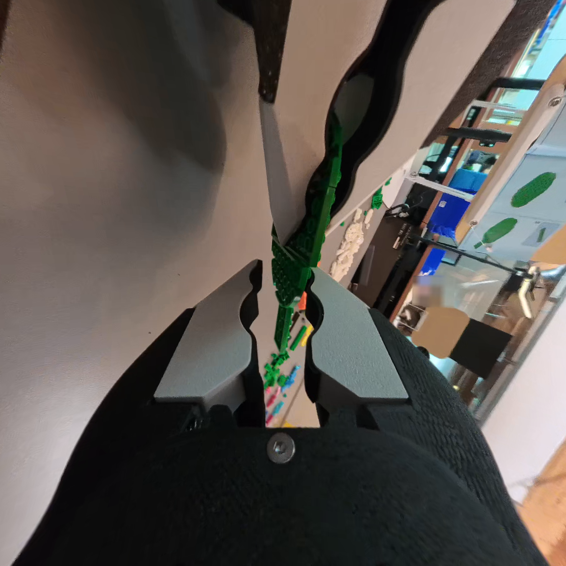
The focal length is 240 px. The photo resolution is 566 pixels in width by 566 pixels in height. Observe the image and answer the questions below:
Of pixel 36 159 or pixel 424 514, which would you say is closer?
pixel 424 514

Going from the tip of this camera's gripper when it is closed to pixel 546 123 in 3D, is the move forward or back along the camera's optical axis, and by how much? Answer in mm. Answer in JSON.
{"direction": "forward", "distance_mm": 174}

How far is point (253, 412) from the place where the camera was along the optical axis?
0.305 m

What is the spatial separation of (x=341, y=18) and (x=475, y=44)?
0.044m

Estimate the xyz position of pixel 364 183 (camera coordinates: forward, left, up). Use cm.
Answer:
(9.8, -3.4, 4.1)

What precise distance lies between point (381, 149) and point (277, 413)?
59.3 centimetres

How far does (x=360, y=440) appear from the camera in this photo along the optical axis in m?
0.051

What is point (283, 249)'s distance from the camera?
0.126m

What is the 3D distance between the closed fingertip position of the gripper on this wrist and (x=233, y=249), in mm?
46

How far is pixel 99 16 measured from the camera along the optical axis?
0.075m

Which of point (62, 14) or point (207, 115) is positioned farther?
point (207, 115)

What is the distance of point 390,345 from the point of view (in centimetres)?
7.9

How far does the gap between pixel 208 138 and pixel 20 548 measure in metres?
0.256

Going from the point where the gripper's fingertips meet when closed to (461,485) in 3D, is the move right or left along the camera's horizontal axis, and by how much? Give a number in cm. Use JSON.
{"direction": "right", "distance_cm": 3.5}

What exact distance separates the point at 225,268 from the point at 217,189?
0.191 ft

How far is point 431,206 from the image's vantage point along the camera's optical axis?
1592mm

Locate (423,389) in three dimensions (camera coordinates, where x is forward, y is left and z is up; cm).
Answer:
(6.5, -3.9, -2.9)

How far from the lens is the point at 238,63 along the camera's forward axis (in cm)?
11.9

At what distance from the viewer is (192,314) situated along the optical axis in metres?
0.092

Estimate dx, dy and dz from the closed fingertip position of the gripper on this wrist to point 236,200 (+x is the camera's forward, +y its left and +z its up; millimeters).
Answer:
(5, 31, 42)

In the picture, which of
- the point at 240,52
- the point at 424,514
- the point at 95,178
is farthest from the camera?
the point at 240,52

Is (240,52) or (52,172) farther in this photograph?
(240,52)

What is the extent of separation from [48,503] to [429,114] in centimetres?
27.4

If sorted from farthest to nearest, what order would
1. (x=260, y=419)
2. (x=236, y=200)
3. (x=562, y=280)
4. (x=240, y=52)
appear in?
(x=562, y=280)
(x=260, y=419)
(x=236, y=200)
(x=240, y=52)

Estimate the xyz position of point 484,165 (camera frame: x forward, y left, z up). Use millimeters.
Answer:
(2363, -2002, 1166)

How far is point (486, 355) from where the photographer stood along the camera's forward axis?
135.1 centimetres

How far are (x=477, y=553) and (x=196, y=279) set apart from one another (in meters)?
0.158
